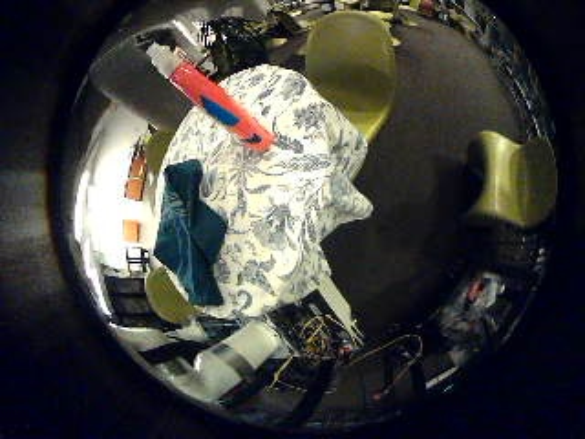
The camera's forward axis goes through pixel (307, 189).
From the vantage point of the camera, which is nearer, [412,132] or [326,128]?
[326,128]

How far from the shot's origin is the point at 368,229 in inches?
37.54

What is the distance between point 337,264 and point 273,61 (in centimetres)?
250.7

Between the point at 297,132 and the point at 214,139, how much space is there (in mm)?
287

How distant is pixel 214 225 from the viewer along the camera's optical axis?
0.264 metres

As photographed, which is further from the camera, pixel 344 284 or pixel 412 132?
pixel 412 132

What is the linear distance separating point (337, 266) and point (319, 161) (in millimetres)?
990

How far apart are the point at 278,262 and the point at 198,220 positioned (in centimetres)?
22.6

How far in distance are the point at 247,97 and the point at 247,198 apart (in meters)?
0.321

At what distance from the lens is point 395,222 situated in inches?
35.71

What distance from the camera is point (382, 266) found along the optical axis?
2.789 ft

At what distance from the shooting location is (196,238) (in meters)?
0.245

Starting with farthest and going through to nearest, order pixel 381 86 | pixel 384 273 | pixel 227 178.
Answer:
1. pixel 384 273
2. pixel 381 86
3. pixel 227 178

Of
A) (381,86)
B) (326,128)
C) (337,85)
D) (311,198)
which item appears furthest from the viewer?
(337,85)

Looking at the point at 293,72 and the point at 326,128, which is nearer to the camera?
the point at 326,128

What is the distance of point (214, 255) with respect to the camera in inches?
9.86

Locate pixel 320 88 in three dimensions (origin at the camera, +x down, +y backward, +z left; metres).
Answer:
(-0.516, -0.657, -0.051)

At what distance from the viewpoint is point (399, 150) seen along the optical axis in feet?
3.361

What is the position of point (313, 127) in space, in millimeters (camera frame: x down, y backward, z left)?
(-112, -261, -4)

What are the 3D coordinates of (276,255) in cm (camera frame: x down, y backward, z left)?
(12.6, -22.1, 6.1)

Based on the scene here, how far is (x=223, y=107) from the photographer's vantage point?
0.514 ft

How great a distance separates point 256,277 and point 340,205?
228mm

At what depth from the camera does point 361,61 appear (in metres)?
0.424
